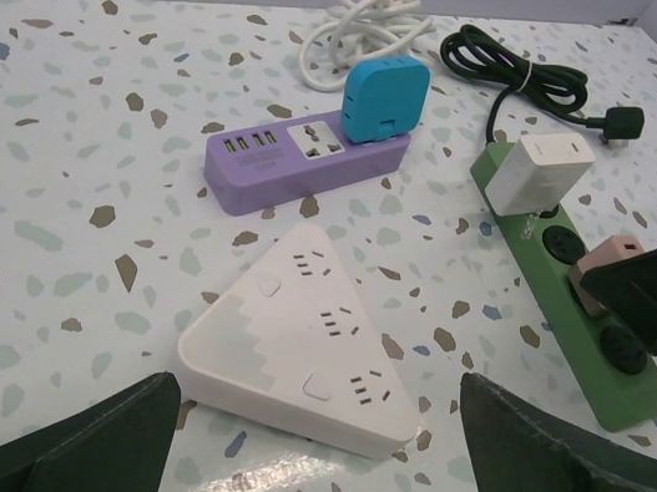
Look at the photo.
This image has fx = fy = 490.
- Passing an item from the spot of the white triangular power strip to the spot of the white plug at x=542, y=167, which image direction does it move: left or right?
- right
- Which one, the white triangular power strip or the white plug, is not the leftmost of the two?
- the white plug
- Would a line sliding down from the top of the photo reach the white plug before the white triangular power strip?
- yes
